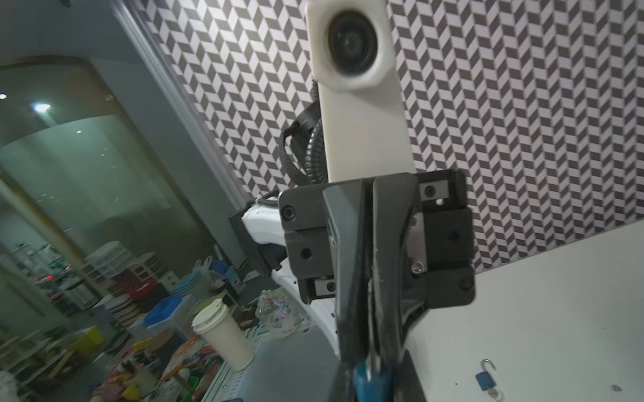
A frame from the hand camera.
**Question:** Tell me: the surface at (x=459, y=246) or the surface at (x=616, y=328), which is nearer the camera?
**Answer:** The surface at (x=459, y=246).

**Question:** Tell me: the surface at (x=332, y=39) or the surface at (x=168, y=20), which is nearer the camera?
**Answer:** The surface at (x=332, y=39).

**Question:** Tell me: the surface at (x=447, y=362) or the surface at (x=266, y=335), which is nearer the camera?
**Answer:** The surface at (x=447, y=362).

